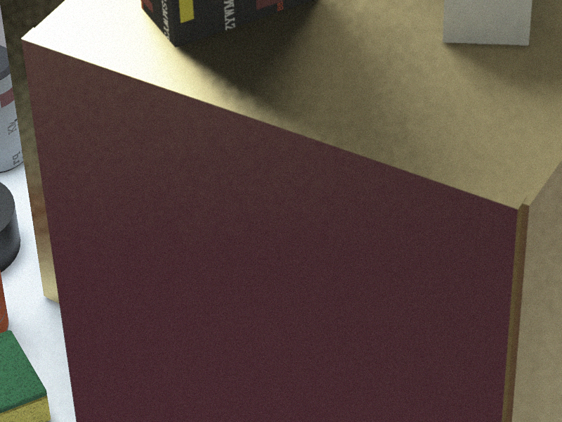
The camera is separated from the surface at (376, 383) by 1.04m.
The surface at (27, 137) appears at a camera distance of 1.68m.
In camera coordinates, the surface at (211, 379) has a depth of 1.12m.
Seen from the camera, the surface at (9, 102) lies at a depth of 1.90m.
The actual distance between the surface at (101, 232) and the surface at (9, 102) is close to 0.84m.
The surface at (101, 232) has a depth from the camera of 1.09m.
Depth-wise, of the surface at (1, 41) and the surface at (2, 319), the nearer is the surface at (2, 319).
